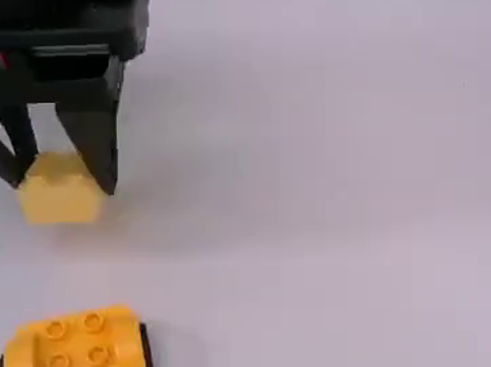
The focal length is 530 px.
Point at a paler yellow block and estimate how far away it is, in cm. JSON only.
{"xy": [57, 191], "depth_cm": 25.2}
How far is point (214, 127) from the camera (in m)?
0.346
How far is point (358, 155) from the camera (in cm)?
35.4
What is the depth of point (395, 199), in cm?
34.0
